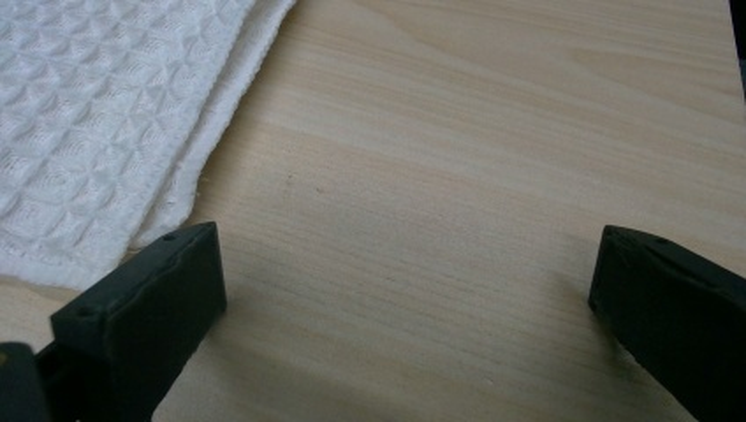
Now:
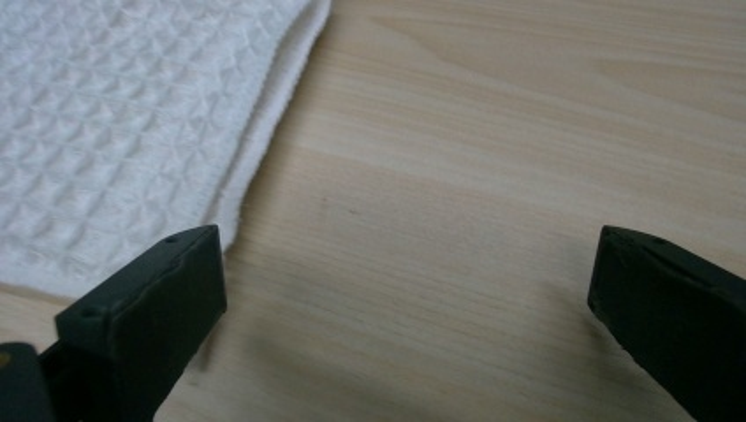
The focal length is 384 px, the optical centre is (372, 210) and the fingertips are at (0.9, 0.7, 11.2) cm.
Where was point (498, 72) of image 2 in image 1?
[474, 56]
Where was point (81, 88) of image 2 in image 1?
[26, 50]
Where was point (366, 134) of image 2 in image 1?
[336, 111]
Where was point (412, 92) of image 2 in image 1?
[386, 71]
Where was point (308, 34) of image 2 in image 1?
[280, 6]
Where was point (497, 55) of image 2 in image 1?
[473, 39]
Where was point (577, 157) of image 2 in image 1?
[550, 142]
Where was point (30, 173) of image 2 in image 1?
out of view
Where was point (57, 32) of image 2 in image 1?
out of view
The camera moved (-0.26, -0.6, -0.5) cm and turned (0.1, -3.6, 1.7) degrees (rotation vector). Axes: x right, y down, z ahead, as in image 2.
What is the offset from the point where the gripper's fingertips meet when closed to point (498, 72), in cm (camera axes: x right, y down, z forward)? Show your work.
Same point in image 1: (474, 56)
Lens distortion: small
Without the rotation = (474, 56) rotated by (-0.1, 3.6, -1.7) degrees = (495, 51)
Disparity in y = 51 − 72 = -21 px
Pixels from centre = 51 − 210 = -159 px
Depth = (focal length × move down − pixels from centre × move ahead) ÷ disparity = (384 × (-0.6) − (-159) × (-0.5)) ÷ (-21) = (-230.4 − 79.5) ÷ (-21) = -309.9 ÷ (-21) = 14.8 cm
Right of the camera = (x − centre x) × depth ÷ focal length = (498 − 372) × 14.8 ÷ 384 = 4.9 cm
Down from the camera = (y − centre y) × depth ÷ focal length = (72 − 210) × 14.8 ÷ 384 = -5.3 cm
Offset = (right, down, depth) − fingertips = (4.9, -5.3, 14.8) − (0.9, 0.7, 11.2) = (4.0, -6.0, 3.6) cm
Would the fingertips close on that exact spot? no
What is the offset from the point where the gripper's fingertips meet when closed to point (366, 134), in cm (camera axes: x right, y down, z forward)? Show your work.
Same point in image 1: (336, 111)
Lens distortion: small
Without the rotation = (336, 111) rotated by (-0.1, 3.6, -1.7) degrees = (357, 113)
Disparity in y = 113 − 134 = -21 px
Pixels from centre = 113 − 210 = -97 px
Depth = (focal length × move down − pixels from centre × move ahead) ÷ disparity = (384 × (-0.6) − (-97) × (-0.5)) ÷ (-21) = (-230.4 − 48.5) ÷ (-21) = -278.9 ÷ (-21) = 13.3 cm
Right of the camera = (x − centre x) × depth ÷ focal length = (366 − 372) × 13.3 ÷ 384 = -0.2 cm
Down from the camera = (y − centre y) × depth ÷ focal length = (134 − 210) × 13.3 ÷ 384 = -2.6 cm
Offset = (right, down, depth) − fingertips = (-0.2, -2.6, 13.3) − (0.9, 0.7, 11.2) = (-1.1, -3.3, 2.1) cm
Would the fingertips close on that exact spot? no
